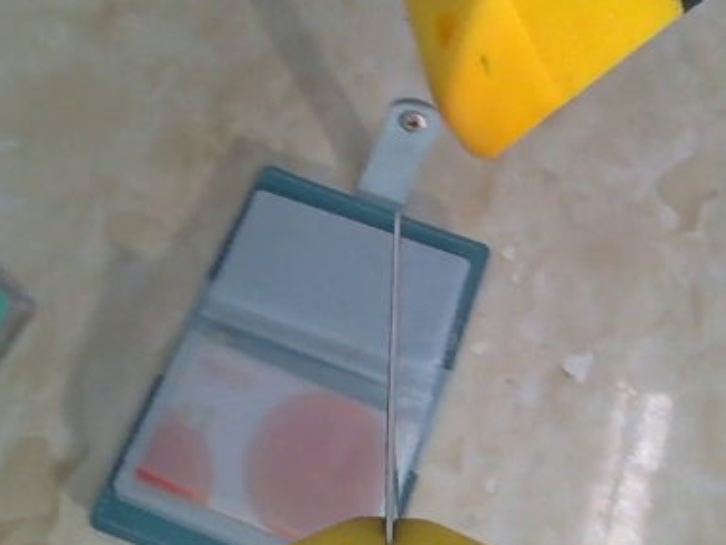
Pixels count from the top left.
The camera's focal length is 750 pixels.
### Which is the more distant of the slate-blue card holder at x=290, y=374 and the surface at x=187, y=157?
The surface at x=187, y=157

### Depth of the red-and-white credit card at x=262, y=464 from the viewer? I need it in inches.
10.5 in

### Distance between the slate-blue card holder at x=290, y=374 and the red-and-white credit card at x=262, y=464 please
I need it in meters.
0.035 m

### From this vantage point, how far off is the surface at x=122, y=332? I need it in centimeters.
29.2 cm

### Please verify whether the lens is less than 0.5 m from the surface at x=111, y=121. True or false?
True

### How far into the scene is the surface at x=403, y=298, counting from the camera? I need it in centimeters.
30.3 cm

